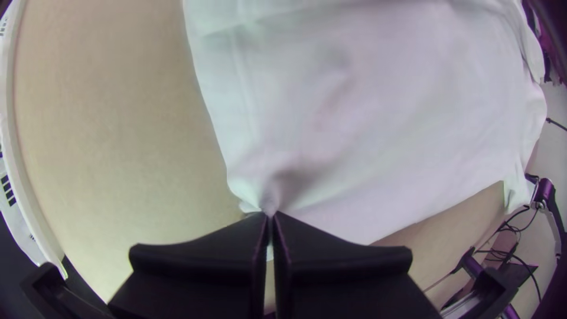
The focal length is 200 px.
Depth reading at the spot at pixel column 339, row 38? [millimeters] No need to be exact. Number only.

92

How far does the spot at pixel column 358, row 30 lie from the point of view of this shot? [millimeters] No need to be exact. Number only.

91

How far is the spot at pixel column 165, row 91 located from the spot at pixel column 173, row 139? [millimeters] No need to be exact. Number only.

28

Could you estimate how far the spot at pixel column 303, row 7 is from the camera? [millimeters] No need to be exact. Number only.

84

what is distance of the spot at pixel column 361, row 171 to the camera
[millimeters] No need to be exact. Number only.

124

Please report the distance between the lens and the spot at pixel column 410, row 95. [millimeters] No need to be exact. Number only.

106

